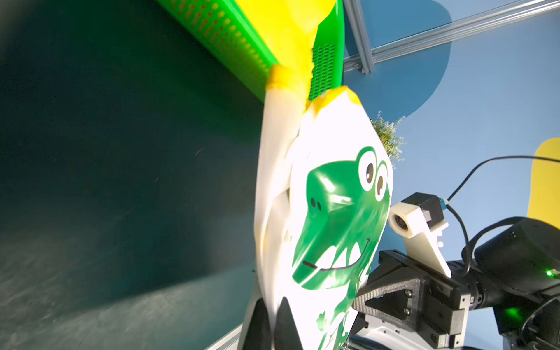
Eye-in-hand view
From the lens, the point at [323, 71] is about 15 inches away.
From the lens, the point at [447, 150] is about 25 inches away.
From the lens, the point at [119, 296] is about 7 inches away.
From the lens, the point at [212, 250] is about 11 inches away.
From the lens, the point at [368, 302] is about 9 inches away.
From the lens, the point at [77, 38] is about 6 inches away.
